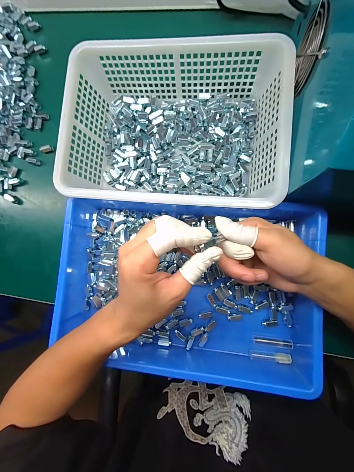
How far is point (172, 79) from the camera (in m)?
0.266
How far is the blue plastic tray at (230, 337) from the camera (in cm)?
29.9
